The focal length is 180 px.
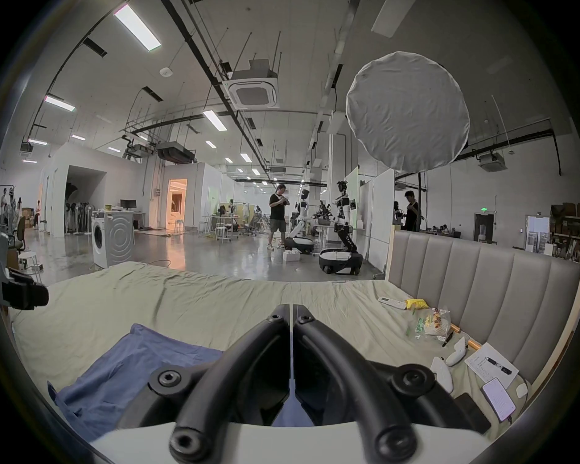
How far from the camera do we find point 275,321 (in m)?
0.09

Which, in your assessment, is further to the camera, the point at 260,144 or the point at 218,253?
the point at 260,144

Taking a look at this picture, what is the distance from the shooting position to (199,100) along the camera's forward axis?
12.583ft

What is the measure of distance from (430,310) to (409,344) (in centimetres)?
29.4

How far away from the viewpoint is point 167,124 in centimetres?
394.1

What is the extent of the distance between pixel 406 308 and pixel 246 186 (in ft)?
24.68

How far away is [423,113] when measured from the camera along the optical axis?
686mm

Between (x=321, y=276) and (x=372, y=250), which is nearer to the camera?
(x=321, y=276)

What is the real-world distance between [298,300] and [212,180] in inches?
301.05

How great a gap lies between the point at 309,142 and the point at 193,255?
21.393ft

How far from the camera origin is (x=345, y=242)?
2.84 meters

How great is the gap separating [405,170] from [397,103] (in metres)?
0.48

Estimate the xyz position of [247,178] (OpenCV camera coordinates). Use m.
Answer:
(-1.912, -2.386, 7.423)

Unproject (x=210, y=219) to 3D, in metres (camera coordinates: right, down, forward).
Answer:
(-3.262, -0.531, 6.736)

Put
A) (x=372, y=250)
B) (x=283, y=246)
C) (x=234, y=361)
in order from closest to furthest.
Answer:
1. (x=234, y=361)
2. (x=372, y=250)
3. (x=283, y=246)

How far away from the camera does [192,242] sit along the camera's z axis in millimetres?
4719

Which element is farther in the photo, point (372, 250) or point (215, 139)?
point (215, 139)

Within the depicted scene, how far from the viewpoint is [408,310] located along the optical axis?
638mm

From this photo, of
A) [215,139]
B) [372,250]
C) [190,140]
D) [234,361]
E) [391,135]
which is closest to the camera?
[234,361]

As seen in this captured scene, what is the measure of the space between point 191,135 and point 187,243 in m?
4.81

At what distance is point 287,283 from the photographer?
100.7cm

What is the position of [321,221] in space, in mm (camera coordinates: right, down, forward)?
(753, -256, 4103)

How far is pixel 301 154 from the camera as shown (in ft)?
25.14
